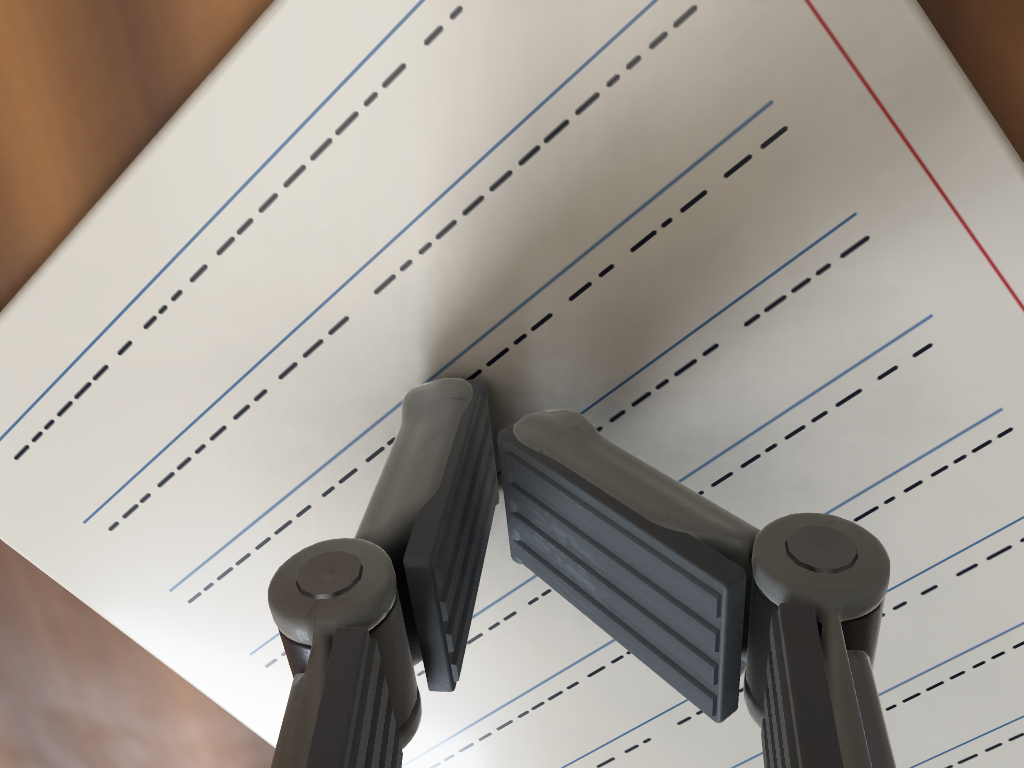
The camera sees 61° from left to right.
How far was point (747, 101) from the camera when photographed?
12.1 centimetres

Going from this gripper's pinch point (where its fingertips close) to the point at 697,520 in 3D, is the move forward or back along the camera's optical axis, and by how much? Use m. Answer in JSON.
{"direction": "back", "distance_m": 0.030}

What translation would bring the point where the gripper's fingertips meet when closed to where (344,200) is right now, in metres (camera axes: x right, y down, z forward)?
(-0.031, -0.044, -0.004)

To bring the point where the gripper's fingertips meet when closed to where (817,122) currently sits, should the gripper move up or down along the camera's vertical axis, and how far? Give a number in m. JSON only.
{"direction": "up", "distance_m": 0.052}

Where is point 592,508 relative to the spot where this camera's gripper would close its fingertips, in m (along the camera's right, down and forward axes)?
(0.005, 0.001, -0.022)

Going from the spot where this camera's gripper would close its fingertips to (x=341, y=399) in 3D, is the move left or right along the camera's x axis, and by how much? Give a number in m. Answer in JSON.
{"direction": "left", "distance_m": 0.034}

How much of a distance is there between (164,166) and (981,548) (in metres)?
0.149

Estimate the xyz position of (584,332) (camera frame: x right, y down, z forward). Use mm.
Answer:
(12, -8, 138)

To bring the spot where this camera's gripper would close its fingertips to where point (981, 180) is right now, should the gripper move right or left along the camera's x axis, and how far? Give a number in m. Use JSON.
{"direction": "right", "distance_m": 0.062}

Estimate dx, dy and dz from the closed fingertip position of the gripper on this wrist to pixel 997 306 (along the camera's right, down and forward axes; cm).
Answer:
(6.8, -2.7, -0.5)

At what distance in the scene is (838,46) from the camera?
0.117m

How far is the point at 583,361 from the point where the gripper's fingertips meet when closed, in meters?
0.021

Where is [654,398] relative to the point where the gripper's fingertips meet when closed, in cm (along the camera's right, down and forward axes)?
(1.8, -1.3, 0.7)

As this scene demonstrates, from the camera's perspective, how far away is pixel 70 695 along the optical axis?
7.56 inches

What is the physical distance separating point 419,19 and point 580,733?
0.139m

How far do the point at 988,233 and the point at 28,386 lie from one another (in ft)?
0.519

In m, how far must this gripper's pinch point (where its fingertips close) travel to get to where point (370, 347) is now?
0.037

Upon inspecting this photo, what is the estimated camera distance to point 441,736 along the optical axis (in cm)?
18.3

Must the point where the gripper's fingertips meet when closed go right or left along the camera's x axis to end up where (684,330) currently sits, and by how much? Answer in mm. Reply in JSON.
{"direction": "right", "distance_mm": 22}

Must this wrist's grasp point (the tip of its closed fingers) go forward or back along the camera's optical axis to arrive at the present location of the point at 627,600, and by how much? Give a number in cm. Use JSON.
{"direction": "back", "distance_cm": 2.1}
